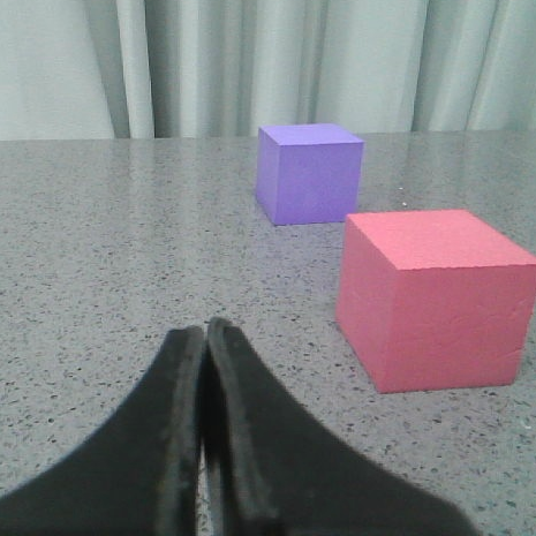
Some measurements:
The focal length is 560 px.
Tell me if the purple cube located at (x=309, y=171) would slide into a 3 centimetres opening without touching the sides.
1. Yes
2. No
2
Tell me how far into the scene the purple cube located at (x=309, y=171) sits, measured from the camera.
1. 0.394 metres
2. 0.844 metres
1
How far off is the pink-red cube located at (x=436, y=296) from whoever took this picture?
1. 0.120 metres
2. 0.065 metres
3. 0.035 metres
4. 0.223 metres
4
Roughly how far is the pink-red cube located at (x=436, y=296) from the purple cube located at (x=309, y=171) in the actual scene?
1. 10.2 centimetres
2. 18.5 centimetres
2
